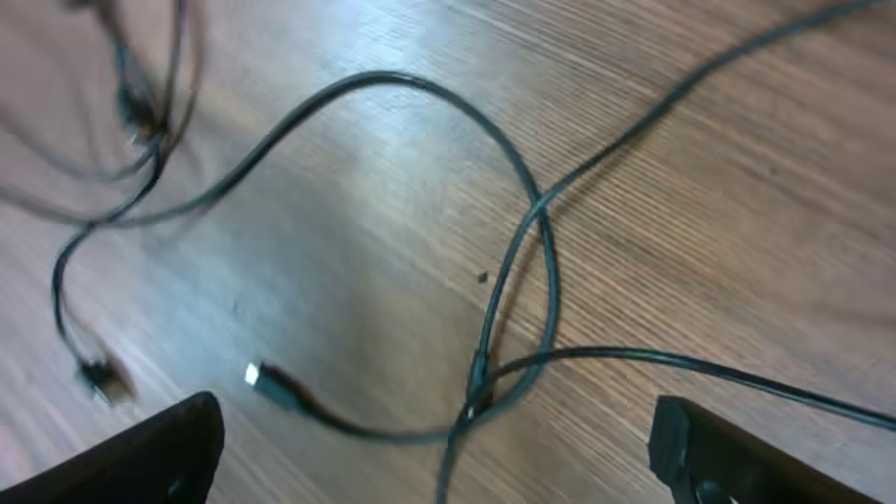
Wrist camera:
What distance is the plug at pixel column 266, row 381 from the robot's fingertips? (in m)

That's about 0.157 m.

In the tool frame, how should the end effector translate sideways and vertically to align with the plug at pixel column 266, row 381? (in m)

It's 0.088 m to the left and 0.080 m down in the gripper's frame.

